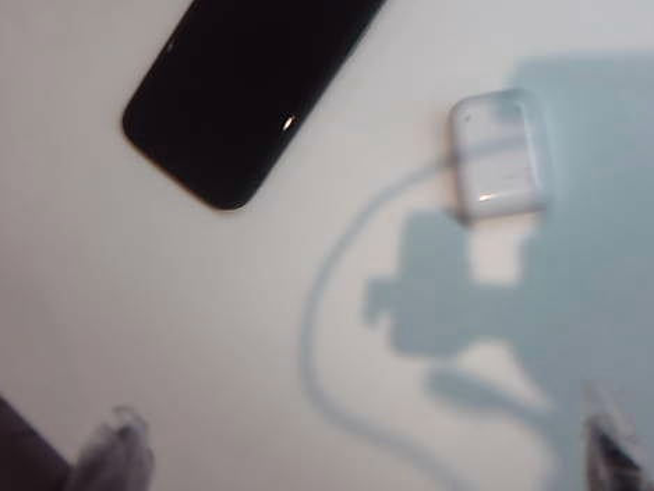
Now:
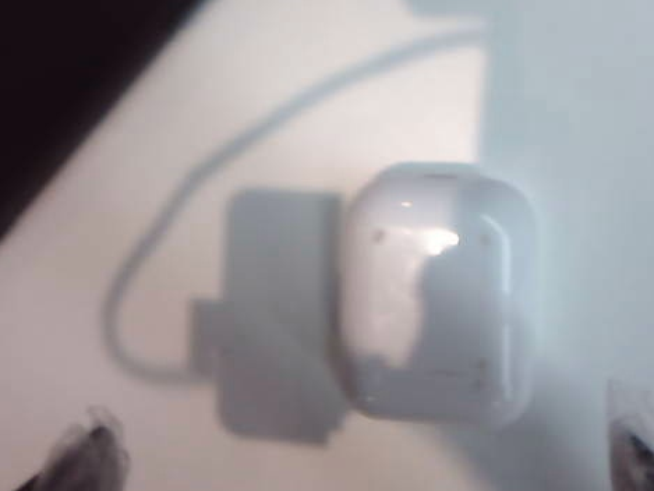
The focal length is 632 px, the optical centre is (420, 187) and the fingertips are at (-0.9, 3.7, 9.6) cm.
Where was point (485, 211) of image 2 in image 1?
[516, 97]
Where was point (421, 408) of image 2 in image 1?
[503, 202]
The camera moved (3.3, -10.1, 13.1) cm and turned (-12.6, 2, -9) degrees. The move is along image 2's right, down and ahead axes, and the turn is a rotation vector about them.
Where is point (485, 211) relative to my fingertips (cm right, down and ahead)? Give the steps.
Match in image 1: (516, 97)
Lens distortion: small
Corrected for the turn = (516, 97) rotated by (12.6, -2, 9) degrees = (523, -35)
Disparity in y = -35 - 211 = -246 px
Pixels from centre = -35 - 187 = -222 px
Depth = (focal length * move down - pixels from centre * move ahead) / disparity = (632 * (-10.1) - (-222) * 13.1) / (-246) = (-6383.2 - (-2908.2)) / (-246) = -3475 / (-246) = 14.1 cm
Right of the camera = (x - centre x) * depth / focal length = (485 - 420) * 14.1 / 632 = 1.5 cm
Down from the camera = (y - centre y) * depth / focal length = (211 - 187) * 14.1 / 632 = 0.5 cm
From the fingertips = (right, down, depth) - fingertips = (1.5, 0.5, 14.1) - (-0.9, 3.7, 9.6) = (2.4, -3.2, 4.5) cm
Between the fingers? no
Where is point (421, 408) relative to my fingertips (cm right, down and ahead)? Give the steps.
Match in image 1: (503, 202)
Lens distortion: small
Corrected for the turn = (503, 202) rotated by (12.6, -2, 9) degrees = (489, 74)
Disparity in y = 74 - 408 = -334 px
Pixels from centre = 74 - 187 = -113 px
Depth = (focal length * move down - pixels from centre * move ahead) / disparity = (632 * (-10.1) - (-113) * 13.1) / (-334) = (-6383.2 - (-1480.3)) / (-334) = -4902.9 / (-334) = 14.7 cm
Right of the camera = (x - centre x) * depth / focal length = (421 - 420) * 14.7 / 632 = 0.0 cm
Down from the camera = (y - centre y) * depth / focal length = (408 - 187) * 14.7 / 632 = 5.1 cm
From the fingertips = (right, down, depth) - fingertips = (0.0, 5.1, 14.7) - (-0.9, 3.7, 9.6) = (0.9, 1.4, 5.1) cm
Between the fingers? no
